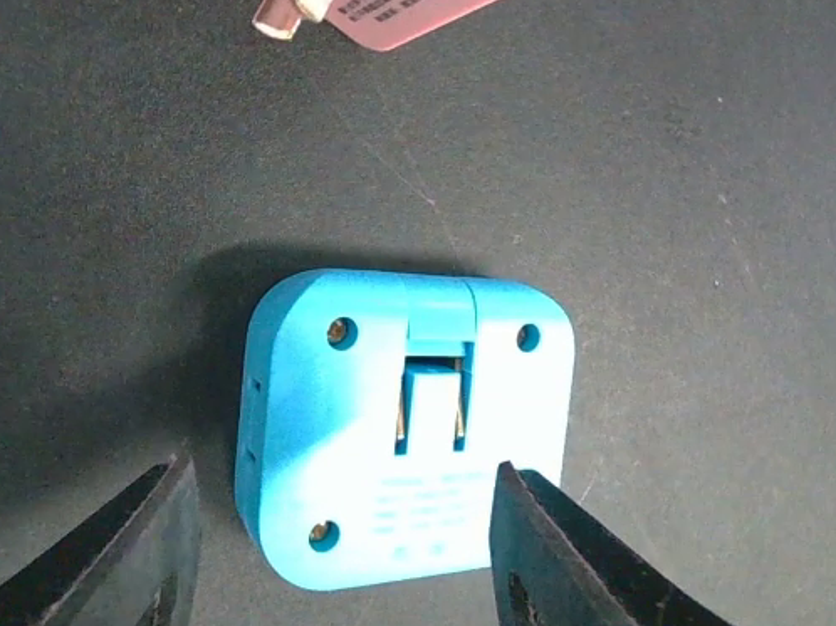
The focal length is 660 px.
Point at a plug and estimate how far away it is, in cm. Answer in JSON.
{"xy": [391, 393], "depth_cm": 11.7}
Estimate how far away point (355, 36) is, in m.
0.123
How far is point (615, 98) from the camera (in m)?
0.153
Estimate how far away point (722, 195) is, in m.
0.170
